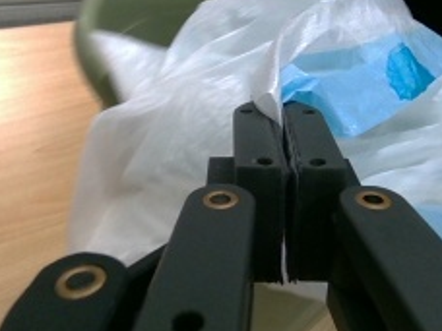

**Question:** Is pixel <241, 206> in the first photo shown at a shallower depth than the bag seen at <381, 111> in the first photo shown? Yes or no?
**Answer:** Yes

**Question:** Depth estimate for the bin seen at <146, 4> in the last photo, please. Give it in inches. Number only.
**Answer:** 9.6

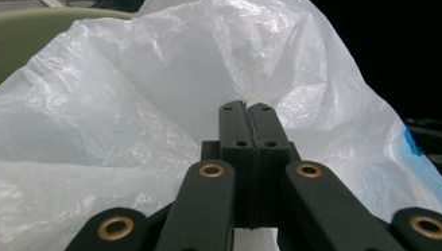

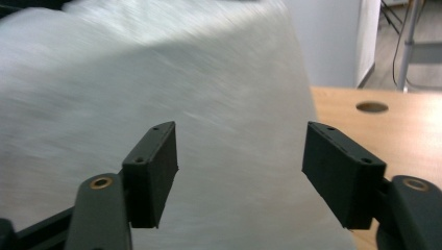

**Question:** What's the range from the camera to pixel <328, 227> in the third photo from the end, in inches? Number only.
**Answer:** 3.4

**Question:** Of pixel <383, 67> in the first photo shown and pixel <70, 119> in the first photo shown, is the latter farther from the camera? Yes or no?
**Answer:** Yes

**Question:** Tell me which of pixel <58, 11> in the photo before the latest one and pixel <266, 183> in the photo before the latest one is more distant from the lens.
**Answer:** pixel <58, 11> in the photo before the latest one

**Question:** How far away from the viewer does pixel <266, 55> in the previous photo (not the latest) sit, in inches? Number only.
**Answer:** 5.2

